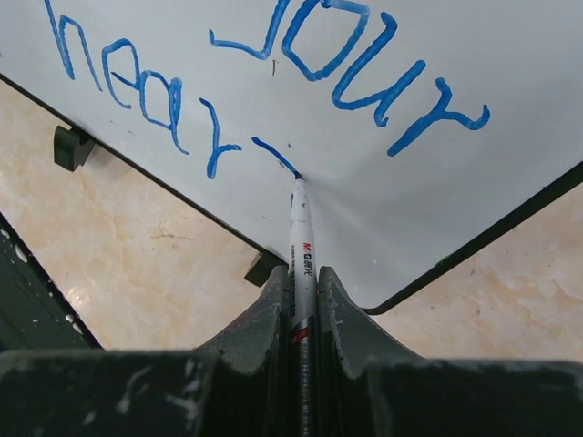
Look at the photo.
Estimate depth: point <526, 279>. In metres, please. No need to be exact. About 0.26 m.
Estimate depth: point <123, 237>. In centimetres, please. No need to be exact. Looks like 29 cm.
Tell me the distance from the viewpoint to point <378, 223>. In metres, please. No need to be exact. Looks like 0.18 m.
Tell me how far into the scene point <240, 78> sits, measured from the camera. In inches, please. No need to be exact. It's 6 in away.
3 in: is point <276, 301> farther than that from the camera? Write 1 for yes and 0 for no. 1
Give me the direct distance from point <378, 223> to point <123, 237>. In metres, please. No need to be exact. That's roughly 0.19 m.
